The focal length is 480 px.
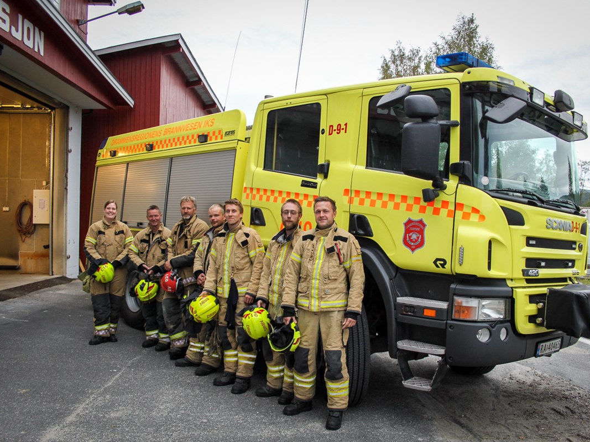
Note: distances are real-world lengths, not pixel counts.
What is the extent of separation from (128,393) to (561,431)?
3.50 meters

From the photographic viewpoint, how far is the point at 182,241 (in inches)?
214

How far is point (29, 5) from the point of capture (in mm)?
7304

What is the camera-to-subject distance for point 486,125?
3463 mm

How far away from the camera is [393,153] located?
12.5 ft

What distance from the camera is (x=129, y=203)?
7.10m

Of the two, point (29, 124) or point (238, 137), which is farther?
point (29, 124)

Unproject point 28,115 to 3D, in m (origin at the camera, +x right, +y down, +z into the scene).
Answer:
(-5.80, -2.30, 10.71)

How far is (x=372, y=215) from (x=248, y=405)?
1869 millimetres

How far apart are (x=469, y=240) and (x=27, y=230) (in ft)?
33.2

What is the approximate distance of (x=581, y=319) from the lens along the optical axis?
3.28 meters

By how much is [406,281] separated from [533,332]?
3.13 feet

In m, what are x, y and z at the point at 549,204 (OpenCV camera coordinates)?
(1.97, -0.13, 3.67)

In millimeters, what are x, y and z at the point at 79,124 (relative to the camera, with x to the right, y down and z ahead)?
(-4736, -2127, 10790)

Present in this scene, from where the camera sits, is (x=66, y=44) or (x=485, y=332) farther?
(x=66, y=44)

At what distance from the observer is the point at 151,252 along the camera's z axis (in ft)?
19.0

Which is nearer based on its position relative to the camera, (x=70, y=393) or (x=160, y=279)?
(x=70, y=393)

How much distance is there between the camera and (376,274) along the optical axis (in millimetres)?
3711

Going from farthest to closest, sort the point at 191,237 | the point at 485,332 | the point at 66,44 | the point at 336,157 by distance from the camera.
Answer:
the point at 66,44, the point at 191,237, the point at 336,157, the point at 485,332

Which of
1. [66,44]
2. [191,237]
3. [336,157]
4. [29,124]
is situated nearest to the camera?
[336,157]

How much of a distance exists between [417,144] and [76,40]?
7.53 m

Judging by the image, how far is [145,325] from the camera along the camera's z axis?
621cm

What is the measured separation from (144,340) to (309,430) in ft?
10.7
